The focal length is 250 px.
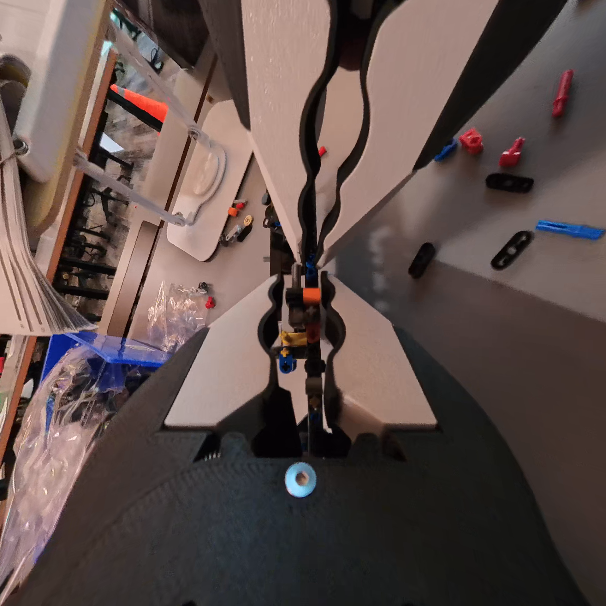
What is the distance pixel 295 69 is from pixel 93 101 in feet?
5.822

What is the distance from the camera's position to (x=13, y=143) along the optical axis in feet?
0.636

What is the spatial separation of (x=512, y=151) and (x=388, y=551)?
0.194 m

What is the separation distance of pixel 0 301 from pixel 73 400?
105mm

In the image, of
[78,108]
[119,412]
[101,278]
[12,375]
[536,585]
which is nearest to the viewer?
[536,585]

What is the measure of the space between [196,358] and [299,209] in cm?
7.0

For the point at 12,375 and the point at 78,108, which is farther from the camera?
the point at 12,375

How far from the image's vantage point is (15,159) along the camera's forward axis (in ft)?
0.630

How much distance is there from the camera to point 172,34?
44.5cm

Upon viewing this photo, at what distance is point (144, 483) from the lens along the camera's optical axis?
5.2cm

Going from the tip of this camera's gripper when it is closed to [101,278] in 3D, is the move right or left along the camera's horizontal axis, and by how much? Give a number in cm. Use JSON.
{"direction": "left", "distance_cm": 249.2}

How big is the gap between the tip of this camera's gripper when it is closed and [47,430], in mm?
342

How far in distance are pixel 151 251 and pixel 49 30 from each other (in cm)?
31.0

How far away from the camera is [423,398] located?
0.225ft

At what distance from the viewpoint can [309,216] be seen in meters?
0.117

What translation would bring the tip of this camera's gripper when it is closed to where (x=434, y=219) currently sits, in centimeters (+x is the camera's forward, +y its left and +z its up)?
(2.0, -8.9, 4.1)

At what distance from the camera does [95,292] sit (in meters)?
1.750

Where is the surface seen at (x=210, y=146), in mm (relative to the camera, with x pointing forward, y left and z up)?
(378, 138, 233)

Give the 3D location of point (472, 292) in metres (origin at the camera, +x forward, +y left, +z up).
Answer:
(0.151, -0.101, 0.006)

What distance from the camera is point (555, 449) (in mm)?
120

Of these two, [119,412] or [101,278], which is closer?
[119,412]

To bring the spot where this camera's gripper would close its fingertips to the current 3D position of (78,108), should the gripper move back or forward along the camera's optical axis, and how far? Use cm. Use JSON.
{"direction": "forward", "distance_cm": 7.1}

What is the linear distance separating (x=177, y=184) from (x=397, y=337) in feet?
1.603

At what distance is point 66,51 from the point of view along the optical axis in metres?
0.208

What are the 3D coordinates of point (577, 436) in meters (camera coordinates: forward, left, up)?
(0.117, -0.126, -0.061)

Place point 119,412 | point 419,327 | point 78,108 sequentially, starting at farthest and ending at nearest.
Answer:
point 78,108
point 419,327
point 119,412

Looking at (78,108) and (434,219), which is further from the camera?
(78,108)
